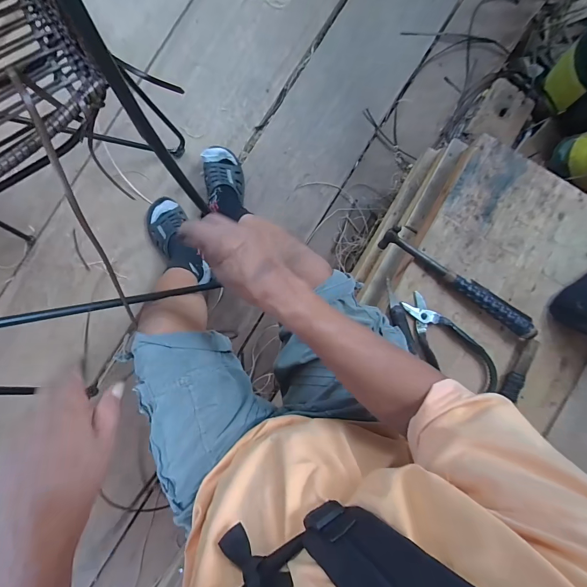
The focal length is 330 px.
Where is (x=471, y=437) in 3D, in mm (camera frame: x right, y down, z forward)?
(146, 118, 272)

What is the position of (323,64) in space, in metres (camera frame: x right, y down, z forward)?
(0.078, -0.601, 0.864)

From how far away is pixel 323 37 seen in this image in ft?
2.88

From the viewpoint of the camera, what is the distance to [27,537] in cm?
22.2

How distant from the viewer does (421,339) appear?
58.2 cm

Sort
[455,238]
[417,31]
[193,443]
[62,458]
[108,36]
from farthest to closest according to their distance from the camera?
[417,31]
[108,36]
[455,238]
[193,443]
[62,458]

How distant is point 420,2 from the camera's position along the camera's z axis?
0.90 m

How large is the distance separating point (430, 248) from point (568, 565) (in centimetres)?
48.6

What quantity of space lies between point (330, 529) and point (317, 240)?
71.1 centimetres

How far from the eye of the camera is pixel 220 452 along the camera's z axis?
0.44 metres

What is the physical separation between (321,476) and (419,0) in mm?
1178

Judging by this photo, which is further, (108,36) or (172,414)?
(108,36)

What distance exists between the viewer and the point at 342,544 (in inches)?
9.20

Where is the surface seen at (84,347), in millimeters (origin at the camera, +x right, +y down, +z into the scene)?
(-534, 138, 849)

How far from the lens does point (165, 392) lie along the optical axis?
16.74 inches

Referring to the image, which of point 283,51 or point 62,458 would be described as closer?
point 62,458

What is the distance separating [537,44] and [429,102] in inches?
19.02

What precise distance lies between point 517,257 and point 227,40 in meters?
0.86

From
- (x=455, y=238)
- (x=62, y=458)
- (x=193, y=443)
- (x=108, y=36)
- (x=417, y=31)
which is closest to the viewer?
(x=62, y=458)

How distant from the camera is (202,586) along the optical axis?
0.926 ft

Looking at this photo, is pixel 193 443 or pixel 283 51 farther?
pixel 283 51

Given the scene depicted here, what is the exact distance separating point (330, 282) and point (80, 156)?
754mm

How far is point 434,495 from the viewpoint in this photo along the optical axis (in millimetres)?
233
